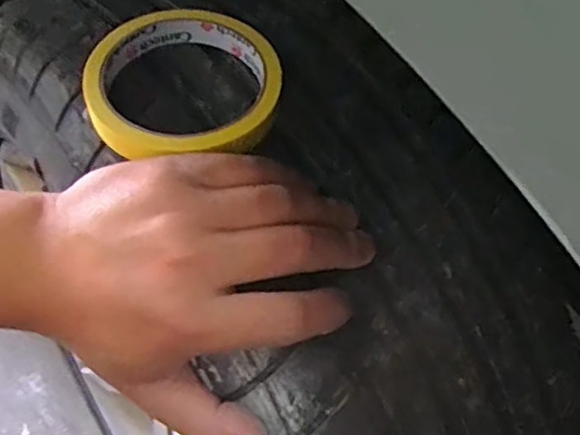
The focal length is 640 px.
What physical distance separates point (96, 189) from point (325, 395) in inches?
5.24

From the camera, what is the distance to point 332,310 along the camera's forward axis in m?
0.269

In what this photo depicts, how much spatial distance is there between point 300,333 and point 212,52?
0.167 metres

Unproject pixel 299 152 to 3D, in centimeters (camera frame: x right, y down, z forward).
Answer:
(0.5, -3.1, 30.9)

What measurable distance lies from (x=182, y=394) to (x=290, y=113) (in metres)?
0.143

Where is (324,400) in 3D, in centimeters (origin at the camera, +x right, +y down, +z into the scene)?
(1.5, 8.0, 28.2)

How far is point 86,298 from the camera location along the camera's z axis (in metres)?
0.257

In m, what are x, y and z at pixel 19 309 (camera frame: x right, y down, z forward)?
(-0.112, 0.038, 0.270)

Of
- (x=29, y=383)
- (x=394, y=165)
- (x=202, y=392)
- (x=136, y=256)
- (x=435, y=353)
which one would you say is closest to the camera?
(x=136, y=256)

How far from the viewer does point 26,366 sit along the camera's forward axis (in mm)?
1027

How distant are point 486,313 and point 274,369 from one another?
11.7 cm

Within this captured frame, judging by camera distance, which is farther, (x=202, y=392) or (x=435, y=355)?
(x=435, y=355)

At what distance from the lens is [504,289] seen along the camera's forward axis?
1.093 feet

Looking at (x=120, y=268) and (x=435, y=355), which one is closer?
(x=120, y=268)

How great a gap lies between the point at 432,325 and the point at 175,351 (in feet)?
0.415

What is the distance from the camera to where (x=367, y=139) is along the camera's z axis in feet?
1.114

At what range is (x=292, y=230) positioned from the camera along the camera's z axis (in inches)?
10.33

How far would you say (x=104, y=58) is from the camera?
313 mm

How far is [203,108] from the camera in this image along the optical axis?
317 mm

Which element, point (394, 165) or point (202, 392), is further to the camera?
point (394, 165)

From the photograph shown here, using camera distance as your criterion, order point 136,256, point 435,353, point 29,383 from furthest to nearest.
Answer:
point 29,383 > point 435,353 > point 136,256

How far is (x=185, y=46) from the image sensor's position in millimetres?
342

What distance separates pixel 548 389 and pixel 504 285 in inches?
2.38
